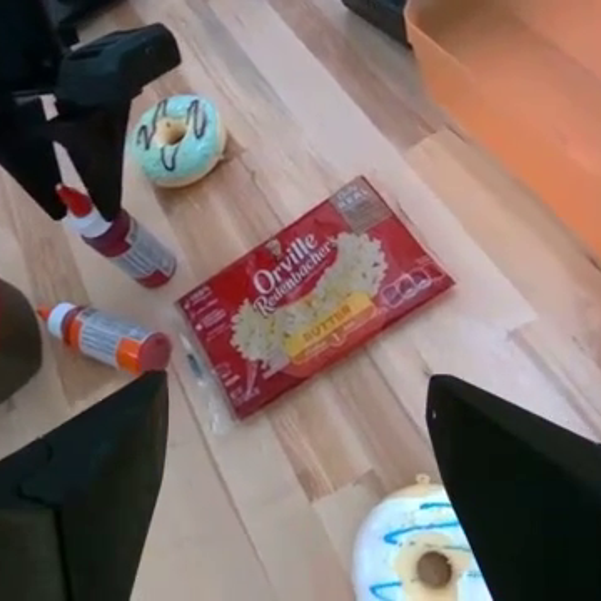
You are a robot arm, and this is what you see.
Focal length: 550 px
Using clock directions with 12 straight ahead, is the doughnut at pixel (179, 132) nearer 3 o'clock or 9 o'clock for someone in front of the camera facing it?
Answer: 3 o'clock
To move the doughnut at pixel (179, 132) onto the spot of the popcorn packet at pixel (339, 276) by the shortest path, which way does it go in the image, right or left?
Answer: Right
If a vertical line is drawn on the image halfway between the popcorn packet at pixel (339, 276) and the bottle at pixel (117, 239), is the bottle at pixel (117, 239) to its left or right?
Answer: Left
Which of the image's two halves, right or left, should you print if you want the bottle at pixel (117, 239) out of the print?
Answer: Right
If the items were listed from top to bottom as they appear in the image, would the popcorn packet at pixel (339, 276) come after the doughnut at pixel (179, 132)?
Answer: Yes
